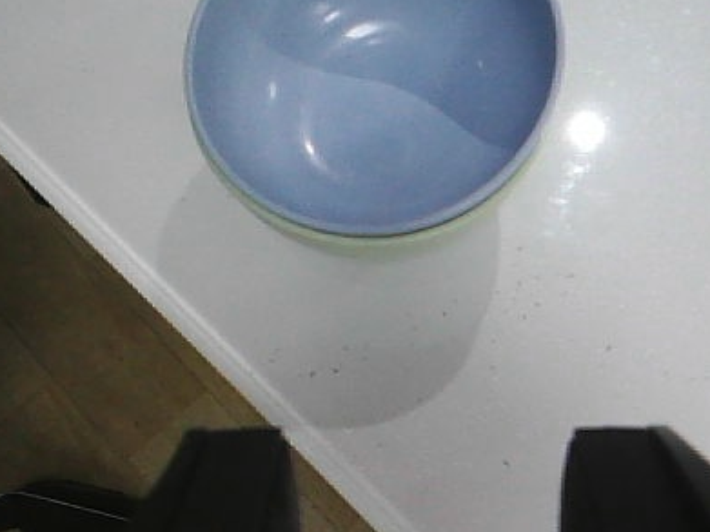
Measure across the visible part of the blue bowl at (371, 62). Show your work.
True span ≈ 13.0 cm
Opposite edges: (186, 61), (554, 61)
Span in pixels = 554 − 186 = 368 px
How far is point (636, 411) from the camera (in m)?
0.34
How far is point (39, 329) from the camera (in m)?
1.16
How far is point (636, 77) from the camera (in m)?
0.40
